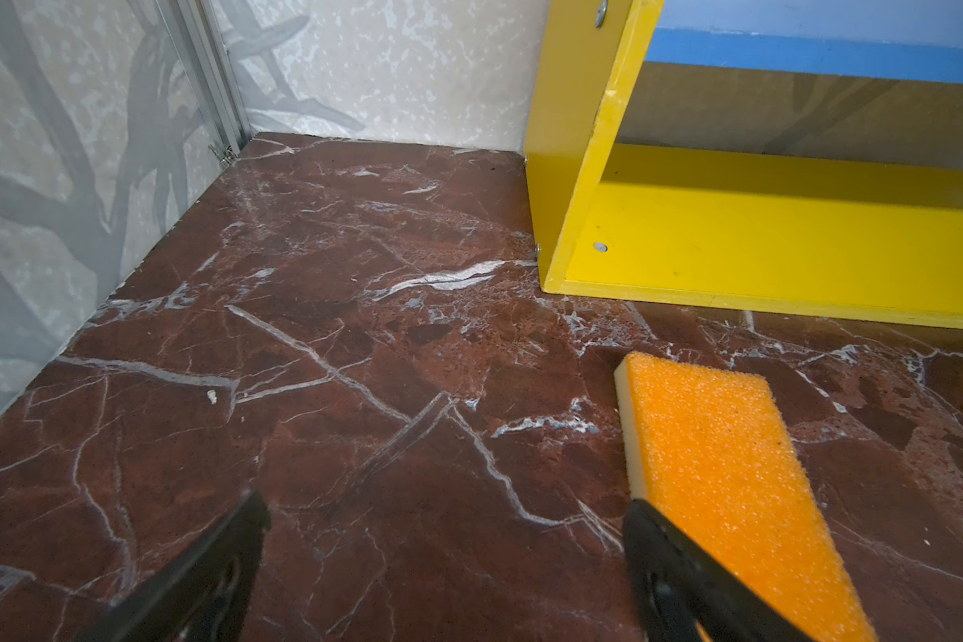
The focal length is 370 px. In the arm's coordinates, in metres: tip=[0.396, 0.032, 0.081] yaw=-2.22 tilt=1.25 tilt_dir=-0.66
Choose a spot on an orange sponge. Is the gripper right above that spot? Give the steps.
Orange sponge: pixel (714, 469)
Going straight down, the gripper lands at: (434, 583)
Error right in the picture ≈ 0.120 m
Error up in the picture ≈ 0.036 m
Picture right, in the arm's axes = (cos(yaw), sin(yaw)) = (cos(-2.22), sin(-2.22)) = (-0.605, -0.797)
Picture up, in the arm's axes = (-sin(yaw), cos(yaw)) = (0.797, -0.605)
Move = error right × picture right + error up × picture up = 0.120 × (-0.605, -0.797) + 0.036 × (0.797, -0.605) = (-0.044, -0.117) m
New position = tip + move = (0.396, 0.032) + (-0.044, -0.117) = (0.352, -0.085) m
Length of the move = √((-0.044)² + (-0.117)²) = 0.125 m
Lined up (within 0.02 m)? 0.125 ≥ 0.02, so no
